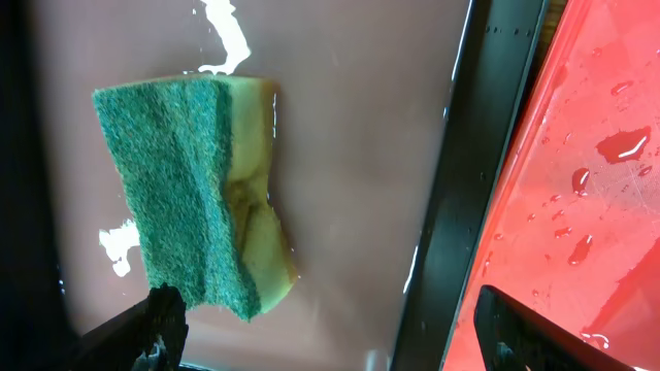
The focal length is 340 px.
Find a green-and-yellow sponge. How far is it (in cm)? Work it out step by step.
Position in the image: (191, 191)
Edge pixels: (181, 75), (208, 304)
Apparent size = √((208 - 181)² + (304 - 75)²) = 231 px
True size ≈ 8.9 cm
Distance from the camera = focal length × true size / apparent size = 340 × 8.9 / 231 = 13.1 cm
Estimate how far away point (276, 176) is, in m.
0.147
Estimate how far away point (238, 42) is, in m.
0.133
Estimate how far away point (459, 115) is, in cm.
12.8
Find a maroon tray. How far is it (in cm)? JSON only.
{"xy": [567, 216], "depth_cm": 13.9}
